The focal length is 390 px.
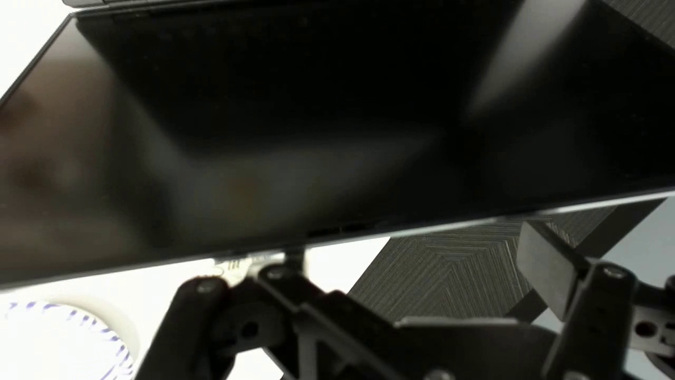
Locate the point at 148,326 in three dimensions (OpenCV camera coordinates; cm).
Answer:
(-18.7, 13.2, 37.8)

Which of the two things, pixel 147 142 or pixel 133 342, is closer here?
pixel 147 142

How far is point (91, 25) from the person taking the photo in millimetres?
251

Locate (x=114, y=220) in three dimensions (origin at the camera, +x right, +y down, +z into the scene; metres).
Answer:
(-0.080, 0.010, 0.138)

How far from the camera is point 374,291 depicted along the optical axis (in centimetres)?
145.4

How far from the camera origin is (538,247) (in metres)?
0.143

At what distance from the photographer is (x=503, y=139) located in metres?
0.153

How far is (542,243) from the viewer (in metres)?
0.140

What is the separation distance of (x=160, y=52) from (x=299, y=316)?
0.624 ft

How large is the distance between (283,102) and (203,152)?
44mm

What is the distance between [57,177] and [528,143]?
0.608 ft

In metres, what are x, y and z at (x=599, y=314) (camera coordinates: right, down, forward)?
(0.060, 0.029, 0.090)

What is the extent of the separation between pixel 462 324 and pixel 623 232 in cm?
158.2

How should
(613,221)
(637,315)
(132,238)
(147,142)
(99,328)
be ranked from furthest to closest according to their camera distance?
(613,221)
(99,328)
(147,142)
(132,238)
(637,315)

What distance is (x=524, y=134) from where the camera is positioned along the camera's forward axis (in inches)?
6.06

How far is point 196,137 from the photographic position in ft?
0.538

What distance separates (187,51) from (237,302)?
16.5 cm

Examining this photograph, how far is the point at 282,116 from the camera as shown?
0.170 m

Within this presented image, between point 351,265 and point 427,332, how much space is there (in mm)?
295

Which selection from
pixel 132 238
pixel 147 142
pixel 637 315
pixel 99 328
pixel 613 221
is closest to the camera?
pixel 637 315

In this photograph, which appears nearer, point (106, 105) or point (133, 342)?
point (106, 105)

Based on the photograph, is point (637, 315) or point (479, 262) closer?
point (637, 315)

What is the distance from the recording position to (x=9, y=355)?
36.0 cm
